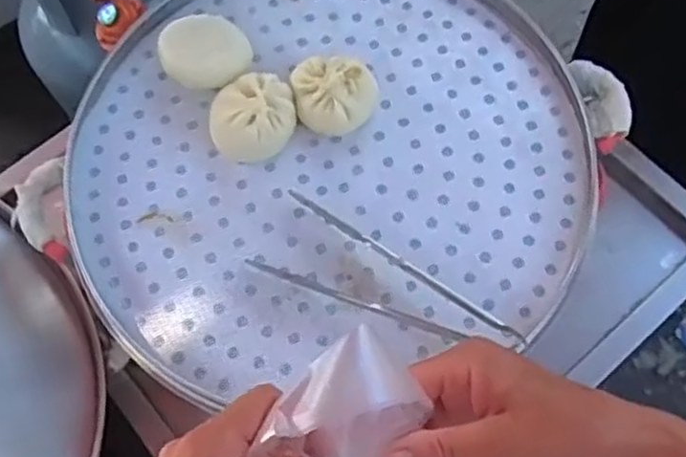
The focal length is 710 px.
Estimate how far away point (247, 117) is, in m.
0.63
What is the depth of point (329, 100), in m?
0.64
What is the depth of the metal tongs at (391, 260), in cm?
60.1
